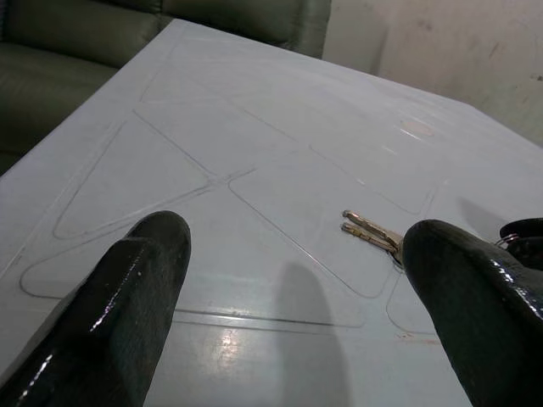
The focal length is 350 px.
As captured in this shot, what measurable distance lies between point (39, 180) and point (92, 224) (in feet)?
0.130

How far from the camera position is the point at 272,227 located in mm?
187

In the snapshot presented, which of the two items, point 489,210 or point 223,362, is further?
point 489,210

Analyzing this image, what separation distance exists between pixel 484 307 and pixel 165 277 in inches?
2.70

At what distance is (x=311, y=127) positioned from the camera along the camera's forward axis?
0.349m

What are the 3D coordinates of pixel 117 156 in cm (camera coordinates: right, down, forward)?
(-9.2, -2.7, 19.9)

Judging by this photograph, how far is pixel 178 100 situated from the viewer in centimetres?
30.2

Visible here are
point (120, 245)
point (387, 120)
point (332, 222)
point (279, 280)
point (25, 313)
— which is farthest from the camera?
point (387, 120)

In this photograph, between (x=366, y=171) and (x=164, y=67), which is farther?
(x=164, y=67)

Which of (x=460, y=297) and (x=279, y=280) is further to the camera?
(x=279, y=280)

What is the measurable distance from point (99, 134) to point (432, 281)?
0.671 feet

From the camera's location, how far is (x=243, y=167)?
23.4 centimetres

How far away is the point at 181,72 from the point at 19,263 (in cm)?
30.5

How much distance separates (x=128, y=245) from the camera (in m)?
0.075

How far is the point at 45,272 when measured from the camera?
0.120 m

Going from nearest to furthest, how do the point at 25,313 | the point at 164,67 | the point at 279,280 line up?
the point at 25,313
the point at 279,280
the point at 164,67

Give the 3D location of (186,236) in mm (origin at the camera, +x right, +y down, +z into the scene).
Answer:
(-25, 9, 96)

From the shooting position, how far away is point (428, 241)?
0.299ft

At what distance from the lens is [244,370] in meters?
0.114

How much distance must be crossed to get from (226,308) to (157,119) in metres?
0.173

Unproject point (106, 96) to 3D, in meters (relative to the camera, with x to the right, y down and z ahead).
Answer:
(-0.131, -0.082, 0.263)

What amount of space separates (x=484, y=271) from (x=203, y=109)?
27.3cm

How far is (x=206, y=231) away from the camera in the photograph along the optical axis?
0.550 ft
